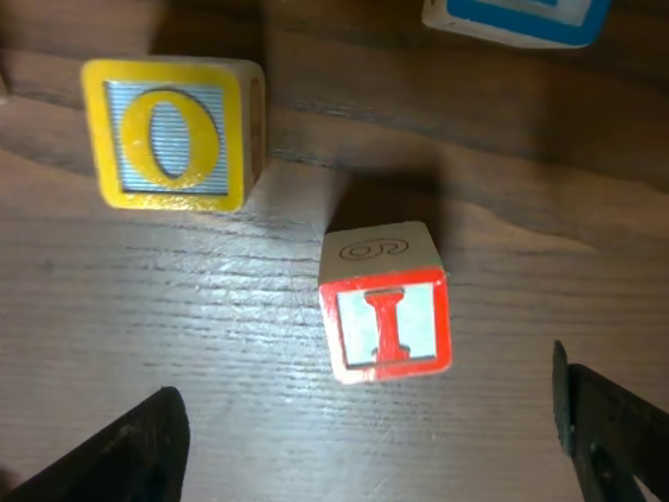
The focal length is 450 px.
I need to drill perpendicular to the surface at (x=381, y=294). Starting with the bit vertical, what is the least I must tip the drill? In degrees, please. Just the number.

4

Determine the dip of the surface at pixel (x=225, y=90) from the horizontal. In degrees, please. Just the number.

3

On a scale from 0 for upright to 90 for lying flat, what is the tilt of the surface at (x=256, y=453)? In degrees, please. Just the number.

90

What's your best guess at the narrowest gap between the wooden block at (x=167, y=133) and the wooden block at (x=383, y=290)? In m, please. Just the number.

0.024

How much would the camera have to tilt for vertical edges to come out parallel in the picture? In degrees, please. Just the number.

65

